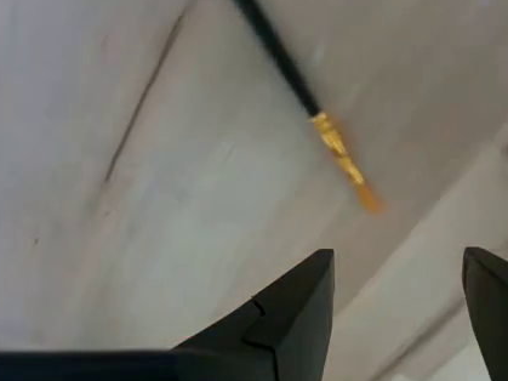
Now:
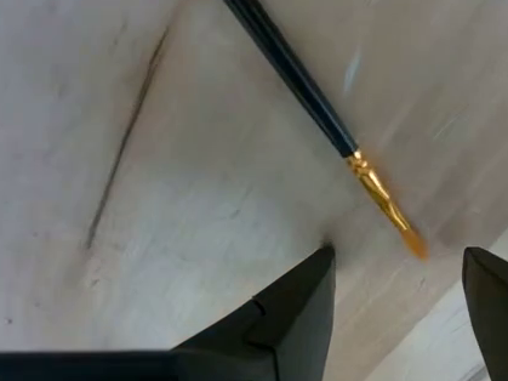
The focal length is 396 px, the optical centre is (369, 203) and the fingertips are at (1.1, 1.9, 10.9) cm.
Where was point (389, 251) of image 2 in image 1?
[348, 202]
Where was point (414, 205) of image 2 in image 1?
[367, 163]
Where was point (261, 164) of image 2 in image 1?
[249, 119]
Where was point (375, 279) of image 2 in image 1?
[336, 227]
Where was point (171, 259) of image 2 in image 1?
[172, 195]
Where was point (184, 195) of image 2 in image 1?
[189, 142]
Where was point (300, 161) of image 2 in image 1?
[278, 119]
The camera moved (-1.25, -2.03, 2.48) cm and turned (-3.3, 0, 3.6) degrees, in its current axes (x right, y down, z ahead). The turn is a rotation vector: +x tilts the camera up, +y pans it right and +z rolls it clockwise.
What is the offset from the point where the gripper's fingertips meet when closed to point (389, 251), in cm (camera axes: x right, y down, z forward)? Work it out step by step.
In image 1: (348, 202)
Lens distortion: small
Corrected for the turn = (348, 202) rotated by (3.3, 0, -3.6) degrees = (347, 181)
Disparity in y = 181 - 251 = -70 px
Pixels from centre = 181 - 203 = -22 px
Depth = (focal length × move down - pixels from centre × move ahead) / disparity = (396 × (-2.03) - (-22) × 2.48) / (-70) = (-803.88 - (-54.56)) / (-70) = -749.32 / (-70) = 10.7 cm
Right of the camera = (x - centre x) × depth / focal length = (389 - 369) × 10.7 / 396 = 0.5 cm
Down from the camera = (y - centre y) × depth / focal length = (251 - 203) × 10.7 / 396 = 1.3 cm
From the fingertips = (right, down, depth) - fingertips = (0.5, 1.3, 10.7) - (1.1, 1.9, 10.9) = (-0.6, -0.6, -0.2) cm
Would closing now pinch that exact spot? yes
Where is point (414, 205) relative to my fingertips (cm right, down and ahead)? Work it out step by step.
In image 1: (367, 163)
Lens distortion: small
Corrected for the turn = (367, 163) rotated by (3.3, 0, -3.6) degrees = (364, 140)
Disparity in y = 140 - 205 = -65 px
Pixels from centre = 140 - 203 = -63 px
Depth = (focal length × move down - pixels from centre × move ahead) / disparity = (396 × (-2.03) - (-63) × 2.48) / (-65) = (-803.88 - (-156.24)) / (-65) = -647.64 / (-65) = 10.0 cm
Right of the camera = (x - centre x) × depth / focal length = (414 - 369) × 10.0 / 396 = 1.1 cm
Down from the camera = (y - centre y) × depth / focal length = (205 - 203) × 10.0 / 396 = 0.1 cm
From the fingertips = (right, down, depth) - fingertips = (1.1, 0.1, 10.0) - (1.1, 1.9, 10.9) = (0.0, -1.8, -0.9) cm
Would closing now pinch that exact spot? no
